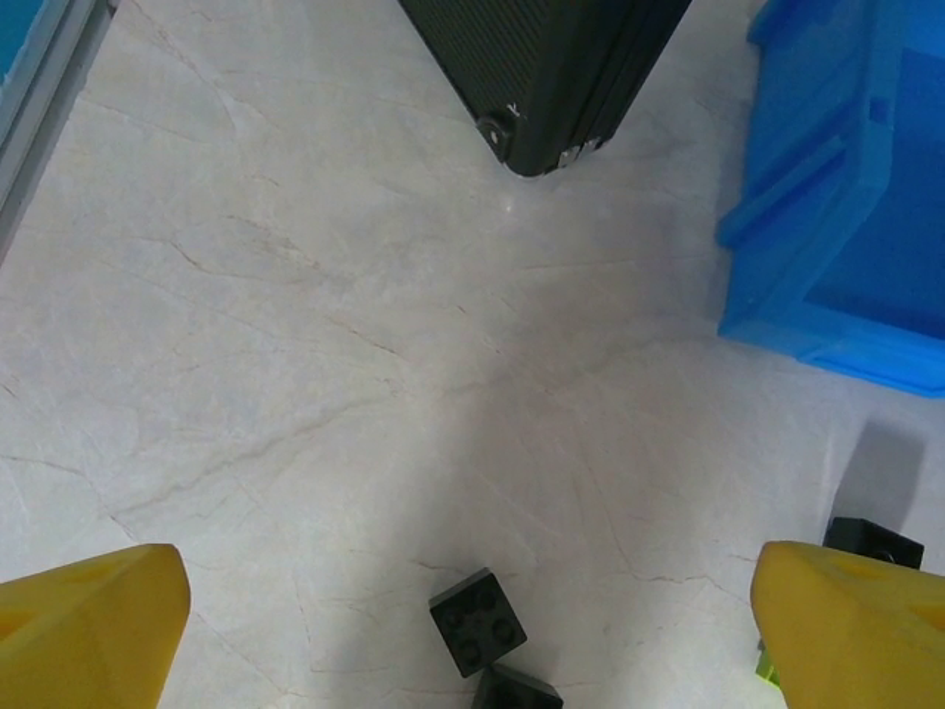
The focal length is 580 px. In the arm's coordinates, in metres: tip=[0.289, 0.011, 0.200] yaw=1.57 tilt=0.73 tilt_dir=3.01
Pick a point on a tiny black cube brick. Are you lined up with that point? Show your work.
Tiny black cube brick: pixel (474, 616)
Going straight down, the gripper lands at: (422, 535)
Error right in the picture ≈ 0.022 m
Error up in the picture ≈ -0.033 m
Picture right, in the arm's axes = (cos(yaw), sin(yaw)) = (cos(1.57), sin(1.57)) = (0.001, 1.000)
Picture up, in the arm's axes = (-sin(yaw), cos(yaw)) = (-1.000, 0.001)
Move = error right × picture right + error up × picture up = 0.022 × (0.001, 1.000) + (-0.033) × (-1.000, 0.001) = (0.033, 0.022) m
New position = tip + move = (0.289, 0.011) + (0.033, 0.022) = (0.322, 0.033) m
Distance to move = √(0.033² + 0.022²) = 0.040 m
Lined up (within 0.02 m)? 0.040 ≥ 0.02, so no
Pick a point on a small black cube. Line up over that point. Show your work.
Small black cube: pixel (507, 687)
Going straight down, the gripper lands at: (422, 535)
Error right in the picture ≈ 0.035 m
Error up in the picture ≈ -0.060 m
Picture right, in the arm's axes = (cos(yaw), sin(yaw)) = (cos(1.57), sin(1.57)) = (0.001, 1.000)
Picture up, in the arm's axes = (-sin(yaw), cos(yaw)) = (-1.000, 0.001)
Move = error right × picture right + error up × picture up = 0.035 × (0.001, 1.000) + (-0.060) × (-1.000, 0.001) = (0.060, 0.035) m
New position = tip + move = (0.289, 0.011) + (0.060, 0.035) = (0.349, 0.046) m
Distance to move = √(0.060² + 0.035²) = 0.069 m
Lined up to begin with (within 0.02 m)? 0.069 ≥ 0.02, so no
